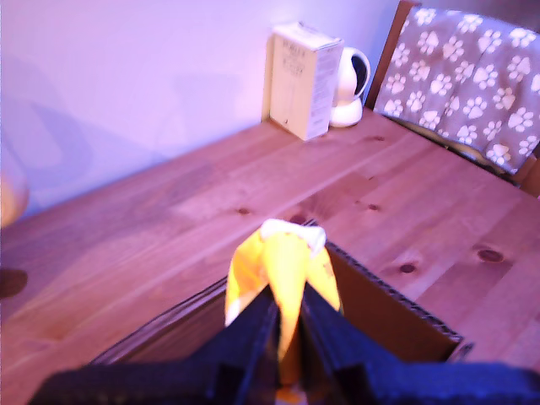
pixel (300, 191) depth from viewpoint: 518 millimetres
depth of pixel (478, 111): 577 millimetres
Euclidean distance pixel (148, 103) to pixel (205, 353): 456 millimetres
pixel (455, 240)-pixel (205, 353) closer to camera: pixel (205, 353)
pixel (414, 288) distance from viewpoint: 415 millimetres
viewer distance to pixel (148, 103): 484 millimetres
